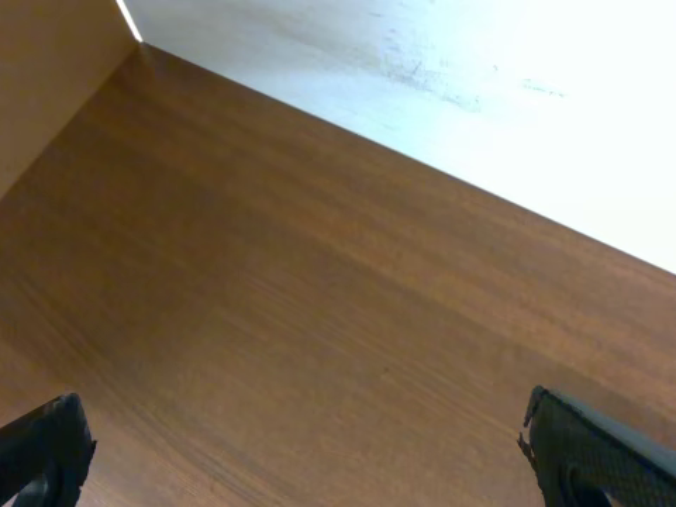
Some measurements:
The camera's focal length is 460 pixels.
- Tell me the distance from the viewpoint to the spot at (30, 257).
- about 532 millimetres
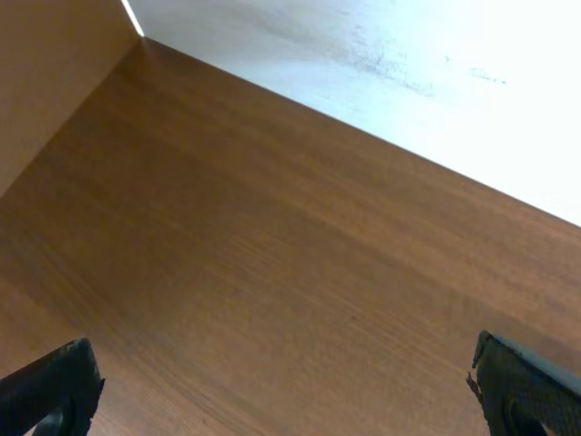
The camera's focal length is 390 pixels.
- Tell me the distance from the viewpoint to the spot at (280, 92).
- about 598 millimetres
